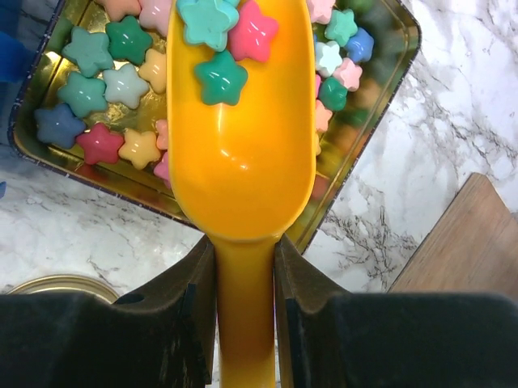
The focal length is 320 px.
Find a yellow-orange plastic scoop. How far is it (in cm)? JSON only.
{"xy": [241, 159], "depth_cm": 14.5}
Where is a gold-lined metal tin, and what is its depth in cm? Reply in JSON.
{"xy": [387, 20], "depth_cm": 20.2}
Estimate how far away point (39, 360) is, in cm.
3.0
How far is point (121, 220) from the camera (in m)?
0.208
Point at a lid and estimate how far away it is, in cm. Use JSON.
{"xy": [53, 283], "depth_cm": 19.6}
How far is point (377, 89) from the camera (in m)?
0.213
